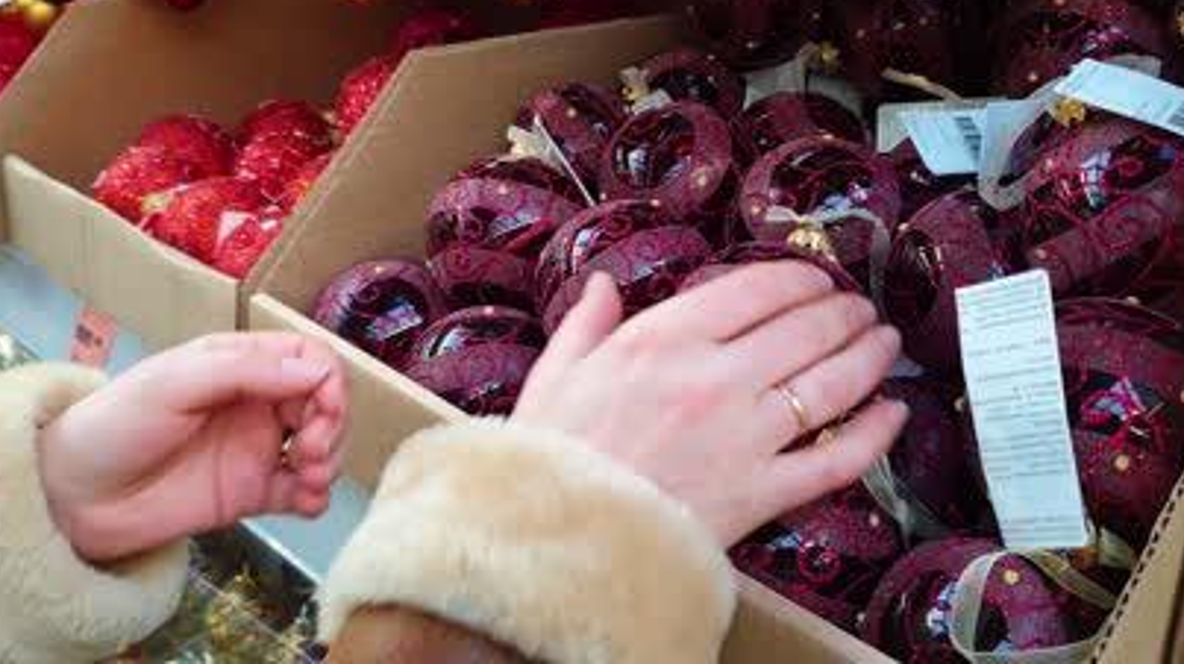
At full length, the white price tag located at (1020, 412) measures close to 4 in.
The distance from the camera to the white price tag located at (1020, 412) is 28 in.
